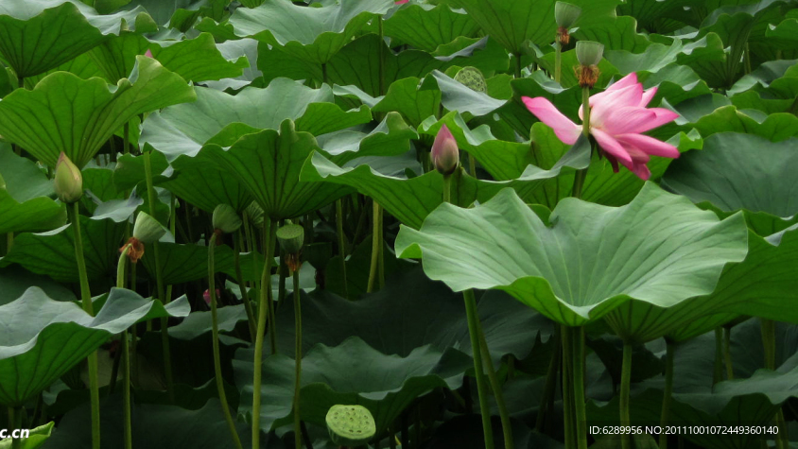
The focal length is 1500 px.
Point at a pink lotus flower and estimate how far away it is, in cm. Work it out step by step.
Position in the image: (615, 124)
Endpoints: (522, 100), (679, 153)
Size in pixels = sqrt((679 - 522)^2 + (153 - 100)^2) = 166 px
Physical size ≈ 26.0 cm
Depth = focal length * physical size / size in pixels = 1500 * 26.0 / 166 = 234.9 cm
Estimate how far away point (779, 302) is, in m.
2.229
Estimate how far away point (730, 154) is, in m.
2.555
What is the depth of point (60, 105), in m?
2.679
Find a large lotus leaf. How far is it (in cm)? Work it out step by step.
Position in the image: (579, 252)
Endpoints: (395, 247), (744, 252)
Size in pixels = sqrt((744 - 395)^2 + (252 - 247)^2) = 349 px
Physical size ≈ 52.9 cm
Depth = focal length * physical size / size in pixels = 1500 * 52.9 / 349 = 227.4 cm
